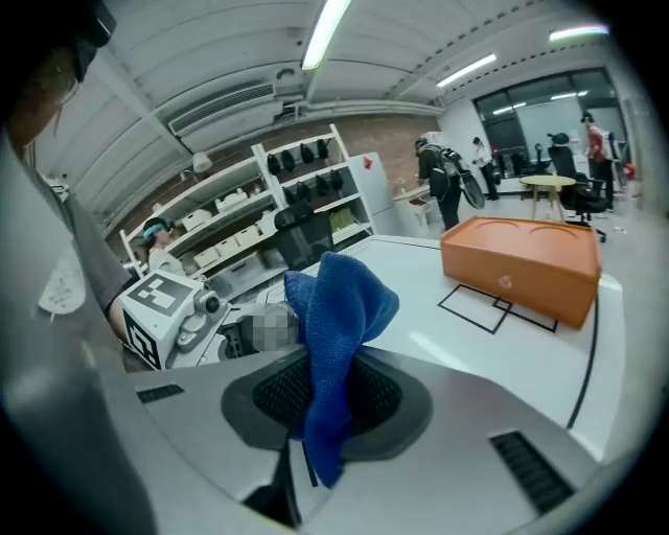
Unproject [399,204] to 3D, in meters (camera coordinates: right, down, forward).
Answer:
(1.121, -1.028, 2.427)

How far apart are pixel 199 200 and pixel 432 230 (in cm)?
369.0

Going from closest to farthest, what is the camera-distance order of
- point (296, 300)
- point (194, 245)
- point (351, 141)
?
point (296, 300), point (194, 245), point (351, 141)

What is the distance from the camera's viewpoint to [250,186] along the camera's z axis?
6.092 ft

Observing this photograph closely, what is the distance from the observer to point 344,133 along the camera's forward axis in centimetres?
239.5

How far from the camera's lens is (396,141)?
9.043 ft

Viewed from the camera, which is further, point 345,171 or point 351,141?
point 351,141

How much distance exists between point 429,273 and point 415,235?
270.5cm

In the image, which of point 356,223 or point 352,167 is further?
point 356,223

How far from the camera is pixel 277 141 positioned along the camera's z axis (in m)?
2.059

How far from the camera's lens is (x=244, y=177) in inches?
67.95

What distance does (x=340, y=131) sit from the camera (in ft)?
7.748

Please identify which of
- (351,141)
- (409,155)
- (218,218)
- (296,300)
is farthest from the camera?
(409,155)

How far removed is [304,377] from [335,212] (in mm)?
2213

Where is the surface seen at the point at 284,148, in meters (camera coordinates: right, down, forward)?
(-0.557, -1.363, 1.554)

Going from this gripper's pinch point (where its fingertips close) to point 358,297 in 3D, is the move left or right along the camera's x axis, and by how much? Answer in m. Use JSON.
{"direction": "right", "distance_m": 0.022}

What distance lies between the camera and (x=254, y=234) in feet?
5.545

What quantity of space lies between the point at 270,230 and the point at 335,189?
0.947 m

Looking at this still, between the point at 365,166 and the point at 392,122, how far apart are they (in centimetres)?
208.3

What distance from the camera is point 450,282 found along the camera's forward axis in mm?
250

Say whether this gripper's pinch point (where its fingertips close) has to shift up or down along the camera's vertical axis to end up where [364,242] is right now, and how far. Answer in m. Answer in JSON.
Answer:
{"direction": "up", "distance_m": 0.154}

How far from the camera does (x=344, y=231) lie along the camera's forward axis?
6.955 ft

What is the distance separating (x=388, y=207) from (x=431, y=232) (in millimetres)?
1049

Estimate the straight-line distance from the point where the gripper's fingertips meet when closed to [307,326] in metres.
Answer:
0.027

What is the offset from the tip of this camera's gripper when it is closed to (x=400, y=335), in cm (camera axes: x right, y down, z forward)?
(10.6, 4.9, 10.1)

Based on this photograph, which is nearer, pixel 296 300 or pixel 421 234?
pixel 296 300

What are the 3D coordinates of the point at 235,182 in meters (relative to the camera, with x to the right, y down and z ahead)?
(-1.273, -1.096, 1.744)
